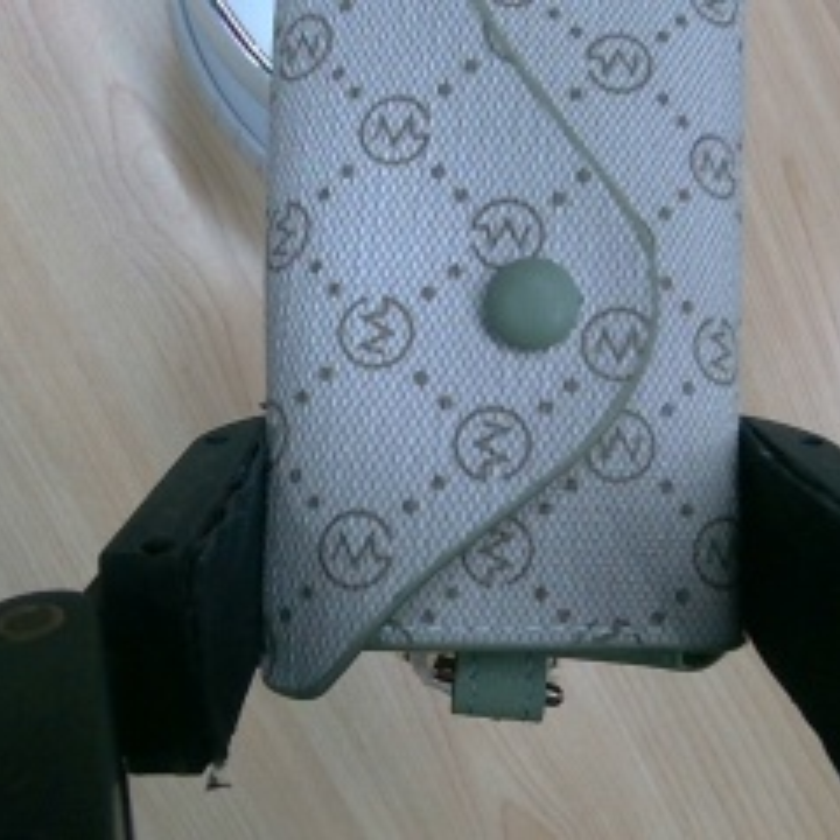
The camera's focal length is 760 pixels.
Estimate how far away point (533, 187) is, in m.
0.080
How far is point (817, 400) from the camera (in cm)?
31.0
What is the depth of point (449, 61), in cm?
8.1
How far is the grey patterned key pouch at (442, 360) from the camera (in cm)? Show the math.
True size ≈ 5.1 cm
Edge pixels: (271, 360), (736, 360)
Apparent size = 736 - 271 = 465 px
Depth = focal length * true size / apparent size = 760 * 5.1 / 465 = 8.3 cm
